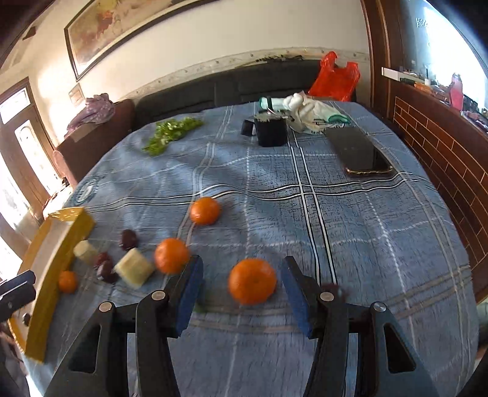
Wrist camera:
Tracing a straight line with your finger from the phone toward the orange at 252,281, do you move right or left?

Left.

Suppose scene points in front of the lens get negative z values. Which object's z is the minimum of the two, the black cup or the orange at 252,281?

The black cup.

To bring the phone to the middle of the view, should the viewport pan left or right?

Right.

If the gripper traveled in a straight line from the camera to each object, which trip would be longer, the black cup or the orange at 252,281?

The black cup.

When handing tools across in bottom-to-top image order, which of the phone or the orange at 252,281 passes over last?

The phone.

